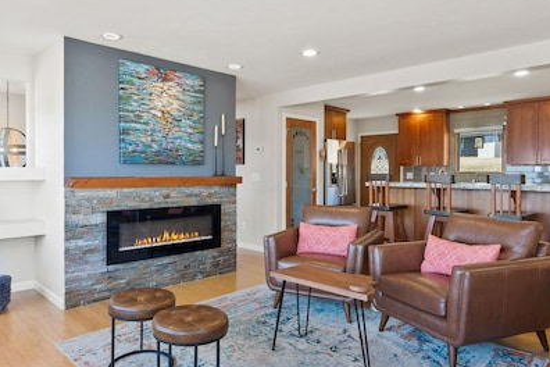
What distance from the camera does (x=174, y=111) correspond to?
4263 millimetres

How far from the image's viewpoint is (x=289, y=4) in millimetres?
2847

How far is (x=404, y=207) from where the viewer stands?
5202 millimetres

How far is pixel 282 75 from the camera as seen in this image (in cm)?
494

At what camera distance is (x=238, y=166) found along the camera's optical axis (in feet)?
21.6

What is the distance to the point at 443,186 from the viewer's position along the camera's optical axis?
4.80 m

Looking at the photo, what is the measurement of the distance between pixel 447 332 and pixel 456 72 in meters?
2.79

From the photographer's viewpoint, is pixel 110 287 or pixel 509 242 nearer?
pixel 509 242

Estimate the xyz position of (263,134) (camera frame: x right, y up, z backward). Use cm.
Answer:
(-20, 76, -622)

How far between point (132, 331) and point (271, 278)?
117 cm

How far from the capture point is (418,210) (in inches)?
204

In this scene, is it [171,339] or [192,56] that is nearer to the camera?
[171,339]

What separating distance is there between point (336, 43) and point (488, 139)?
477 centimetres

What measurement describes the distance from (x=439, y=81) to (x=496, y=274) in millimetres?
2521

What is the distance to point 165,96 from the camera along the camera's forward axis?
417cm

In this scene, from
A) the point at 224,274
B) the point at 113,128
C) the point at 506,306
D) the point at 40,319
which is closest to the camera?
the point at 506,306

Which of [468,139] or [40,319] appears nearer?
[40,319]

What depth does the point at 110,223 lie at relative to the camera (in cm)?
371

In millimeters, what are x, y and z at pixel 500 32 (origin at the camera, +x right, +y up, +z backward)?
(1862, 1257, -3518)

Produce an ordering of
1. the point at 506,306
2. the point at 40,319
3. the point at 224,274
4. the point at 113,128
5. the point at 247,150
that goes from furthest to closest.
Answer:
1. the point at 247,150
2. the point at 224,274
3. the point at 113,128
4. the point at 40,319
5. the point at 506,306

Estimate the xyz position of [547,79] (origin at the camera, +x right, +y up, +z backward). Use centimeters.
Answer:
(378, 145, -597)

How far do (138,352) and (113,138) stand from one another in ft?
6.72

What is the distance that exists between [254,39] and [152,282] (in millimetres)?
2585
